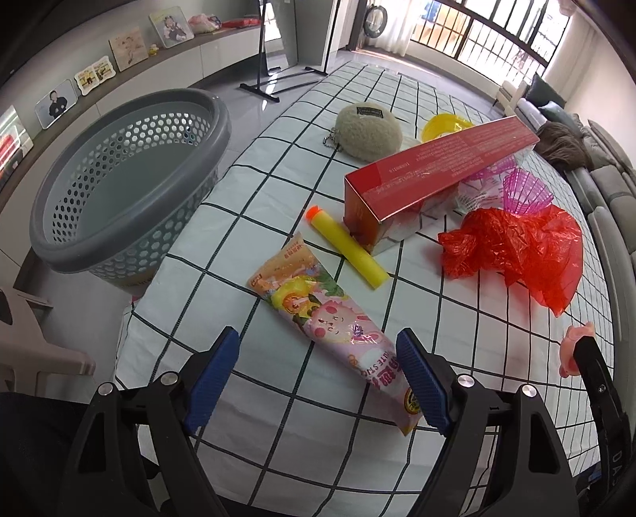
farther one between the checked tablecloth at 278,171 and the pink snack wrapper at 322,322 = The checked tablecloth
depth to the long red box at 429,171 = 12.7 cm
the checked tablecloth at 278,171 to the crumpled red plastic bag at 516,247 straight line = 19.7 cm
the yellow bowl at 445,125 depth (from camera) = 19.1 cm
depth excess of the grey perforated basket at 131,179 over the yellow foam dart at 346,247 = 12.5 cm
